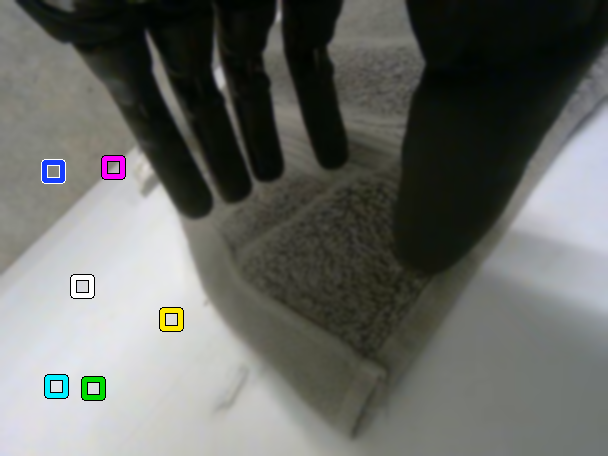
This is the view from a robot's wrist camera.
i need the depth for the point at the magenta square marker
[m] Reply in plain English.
It's 0.602 m away.
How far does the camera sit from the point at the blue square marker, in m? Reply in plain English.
About 0.562 m from the camera.
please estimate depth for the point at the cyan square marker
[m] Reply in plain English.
Depth: 0.204 m.
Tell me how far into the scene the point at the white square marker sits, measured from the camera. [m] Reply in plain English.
Looks like 0.288 m.
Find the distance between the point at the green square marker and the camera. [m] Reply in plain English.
Roughly 0.182 m.
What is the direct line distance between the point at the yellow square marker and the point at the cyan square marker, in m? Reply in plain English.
Estimated: 0.085 m.
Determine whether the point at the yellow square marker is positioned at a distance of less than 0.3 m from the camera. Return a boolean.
True
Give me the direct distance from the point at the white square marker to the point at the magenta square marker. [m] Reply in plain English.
Straight line: 0.372 m.
